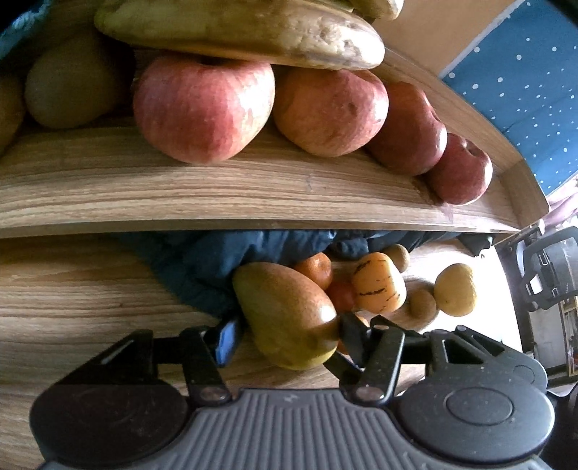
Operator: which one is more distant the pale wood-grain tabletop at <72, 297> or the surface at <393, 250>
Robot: the surface at <393, 250>
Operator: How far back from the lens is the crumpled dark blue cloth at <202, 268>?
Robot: 142 mm
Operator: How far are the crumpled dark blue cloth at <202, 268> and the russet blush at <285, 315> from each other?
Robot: 52 mm
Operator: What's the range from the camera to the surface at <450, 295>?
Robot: 227 mm
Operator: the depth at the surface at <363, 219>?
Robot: 157 mm
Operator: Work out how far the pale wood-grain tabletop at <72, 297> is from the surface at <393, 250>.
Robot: 249 mm
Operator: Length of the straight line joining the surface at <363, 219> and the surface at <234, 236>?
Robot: 76 mm
